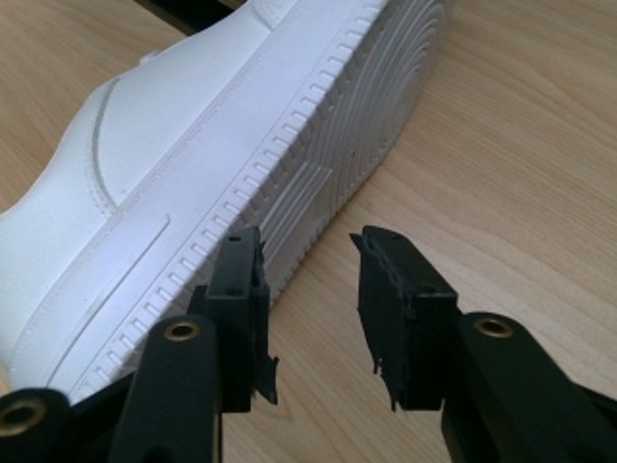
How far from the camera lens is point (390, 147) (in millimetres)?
230

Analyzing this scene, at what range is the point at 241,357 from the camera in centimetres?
7.2

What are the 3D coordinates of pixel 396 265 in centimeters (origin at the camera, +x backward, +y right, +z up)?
(-8.4, 1.7, -0.7)

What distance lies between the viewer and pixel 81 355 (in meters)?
0.11

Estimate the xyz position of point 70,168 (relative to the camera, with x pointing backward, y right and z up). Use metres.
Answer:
(-0.134, -0.080, 0.021)

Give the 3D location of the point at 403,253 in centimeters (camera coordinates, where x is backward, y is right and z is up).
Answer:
(-8.9, 2.0, -0.5)

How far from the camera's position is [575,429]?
5.2 cm

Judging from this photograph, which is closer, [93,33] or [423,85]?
[423,85]

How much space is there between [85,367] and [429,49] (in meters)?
0.19

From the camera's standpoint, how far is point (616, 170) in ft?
0.73

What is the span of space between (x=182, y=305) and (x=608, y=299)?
0.604 feet

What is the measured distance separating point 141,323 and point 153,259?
0.02 meters

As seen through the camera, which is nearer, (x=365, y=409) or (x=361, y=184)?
(x=365, y=409)

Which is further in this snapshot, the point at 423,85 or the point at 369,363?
the point at 423,85

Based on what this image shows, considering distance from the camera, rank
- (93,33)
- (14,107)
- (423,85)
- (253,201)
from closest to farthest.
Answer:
(253,201) → (423,85) → (14,107) → (93,33)

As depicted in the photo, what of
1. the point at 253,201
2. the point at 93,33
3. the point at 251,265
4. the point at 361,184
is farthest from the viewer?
the point at 93,33

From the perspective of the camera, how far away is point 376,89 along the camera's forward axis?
0.16 metres

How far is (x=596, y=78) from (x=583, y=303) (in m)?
0.14

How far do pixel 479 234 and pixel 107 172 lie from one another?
0.17 metres

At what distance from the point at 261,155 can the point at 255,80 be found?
0.03 metres

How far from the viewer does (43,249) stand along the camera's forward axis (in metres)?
0.13

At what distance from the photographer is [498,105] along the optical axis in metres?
0.24

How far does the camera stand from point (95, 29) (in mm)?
297
